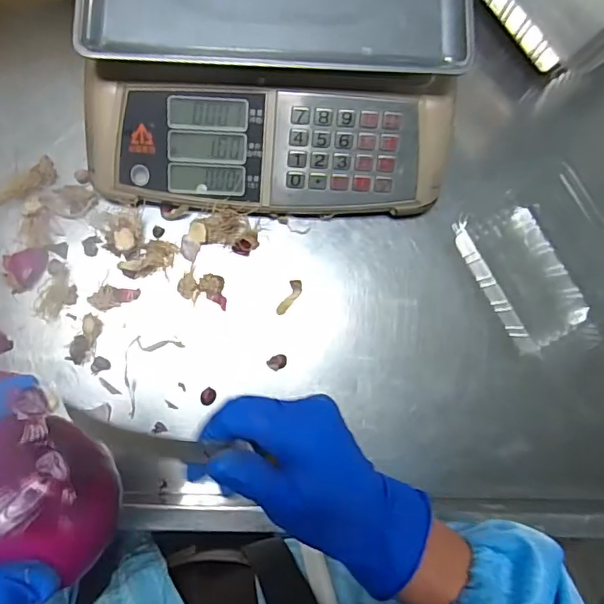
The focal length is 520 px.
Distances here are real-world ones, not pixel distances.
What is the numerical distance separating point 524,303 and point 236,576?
374 mm

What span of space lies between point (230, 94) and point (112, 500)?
0.35 metres

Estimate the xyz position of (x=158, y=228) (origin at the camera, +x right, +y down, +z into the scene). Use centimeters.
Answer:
(-14.4, -7.4, 50.6)

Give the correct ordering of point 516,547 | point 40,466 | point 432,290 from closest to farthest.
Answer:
point 40,466 < point 516,547 < point 432,290

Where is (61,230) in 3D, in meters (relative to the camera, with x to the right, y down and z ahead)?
(-0.239, -0.071, 0.492)

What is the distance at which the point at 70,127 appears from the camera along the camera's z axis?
51.5 cm

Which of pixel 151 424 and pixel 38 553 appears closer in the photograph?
pixel 38 553

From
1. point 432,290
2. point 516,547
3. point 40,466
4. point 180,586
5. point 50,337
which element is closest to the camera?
point 40,466

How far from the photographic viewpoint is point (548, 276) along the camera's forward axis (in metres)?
0.55

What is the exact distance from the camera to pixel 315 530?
29.7 cm

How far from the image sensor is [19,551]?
0.24 meters

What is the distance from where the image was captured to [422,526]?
316mm

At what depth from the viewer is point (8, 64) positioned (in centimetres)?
51.4

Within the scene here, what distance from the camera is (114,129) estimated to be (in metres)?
0.46

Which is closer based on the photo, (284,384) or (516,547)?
(516,547)

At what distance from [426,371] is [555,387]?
0.419ft

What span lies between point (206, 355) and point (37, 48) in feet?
1.21

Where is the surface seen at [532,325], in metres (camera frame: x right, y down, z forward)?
(0.227, 0.022, 0.552)

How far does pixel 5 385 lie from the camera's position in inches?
10.36

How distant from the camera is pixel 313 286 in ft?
1.72

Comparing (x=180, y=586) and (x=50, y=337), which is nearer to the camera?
(x=180, y=586)

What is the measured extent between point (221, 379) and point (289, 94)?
0.894 ft

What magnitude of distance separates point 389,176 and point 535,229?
0.544 ft
